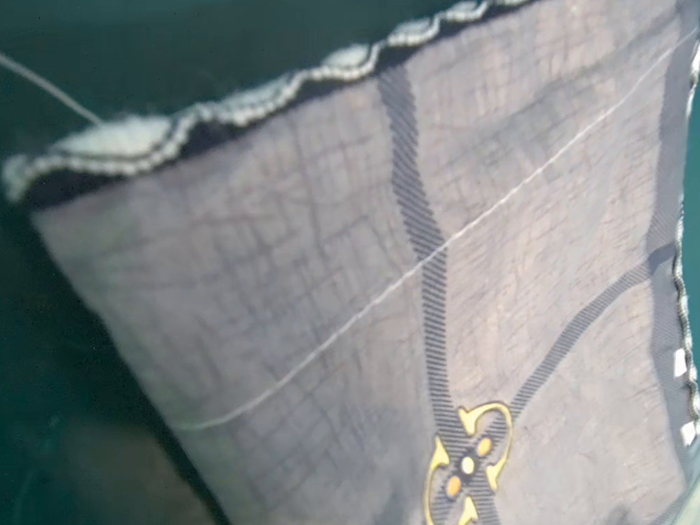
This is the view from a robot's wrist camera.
What's the depth of the spot at pixel column 324, row 247 in this frame?
(A) 4.4 centimetres
(B) 7.7 centimetres
(C) 23.3 centimetres
(D) 13.4 centimetres
Answer: B
If you measured straight from the spot at pixel column 547, row 362 to the spot at pixel column 556, row 496 with a ruler, what would you get?
(A) 18.1 centimetres
(B) 5.5 centimetres
(C) 10.0 centimetres
(D) 3.0 centimetres
Answer: B
Estimate the distance from the camera to the pillowcase seen at column 372, row 304.
(A) 8.6 centimetres
(B) 32.4 centimetres
(C) 4.5 centimetres
(D) 16.7 centimetres
Answer: A
whats closer to the camera the spot at pixel column 642, row 397 or the spot at pixel column 464, row 472
(A) the spot at pixel column 464, row 472
(B) the spot at pixel column 642, row 397
Answer: A
